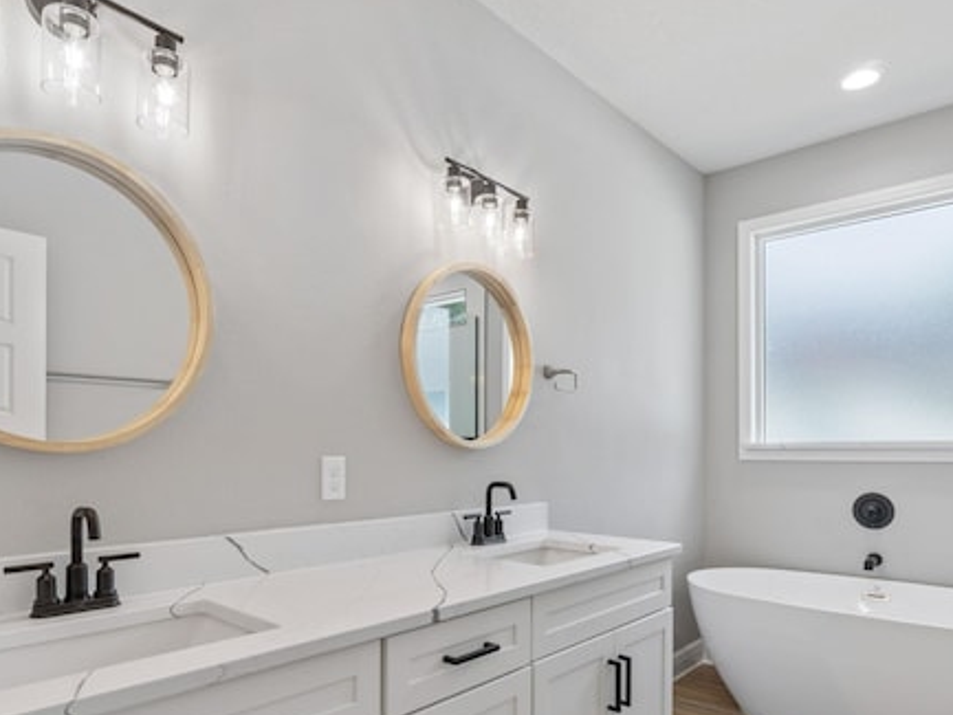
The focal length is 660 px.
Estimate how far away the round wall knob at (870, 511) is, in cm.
312.3
